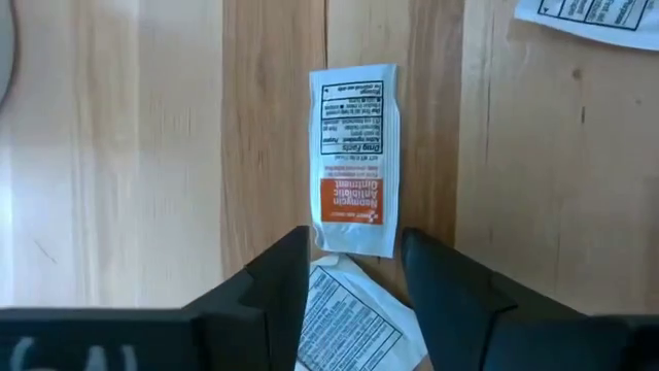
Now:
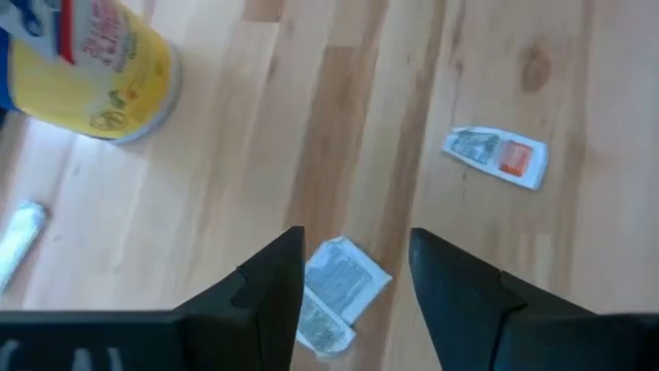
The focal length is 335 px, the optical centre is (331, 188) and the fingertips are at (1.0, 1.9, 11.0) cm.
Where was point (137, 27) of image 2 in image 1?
out of view
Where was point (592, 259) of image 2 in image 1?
out of view
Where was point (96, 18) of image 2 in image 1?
out of view
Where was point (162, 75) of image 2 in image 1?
out of view
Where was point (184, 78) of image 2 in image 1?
[19, 7]
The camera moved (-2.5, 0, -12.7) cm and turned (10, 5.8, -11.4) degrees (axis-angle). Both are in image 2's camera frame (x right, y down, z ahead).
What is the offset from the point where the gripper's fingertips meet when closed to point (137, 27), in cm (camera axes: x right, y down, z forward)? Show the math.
Match in image 1: out of view, so can't triangulate
Estimated depth ~ 24.6 cm
Right of the camera ~ -14.5 cm
Down from the camera ~ -12.0 cm
From the fingertips = (right, down, depth) - fingertips = (-14.5, -12.0, 24.6) - (1.0, 1.9, 11.0) = (-15.5, -13.9, 13.6) cm
Between the fingers? no
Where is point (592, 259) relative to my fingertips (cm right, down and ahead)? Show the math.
Match in image 1: out of view, so can't triangulate
Estimated depth ~ 19.8 cm
Right of the camera ~ 15.7 cm
Down from the camera ~ 4.2 cm
From the fingertips = (right, down, depth) - fingertips = (15.7, 4.2, 19.8) - (1.0, 1.9, 11.0) = (14.7, 2.3, 8.8) cm
Between the fingers? no
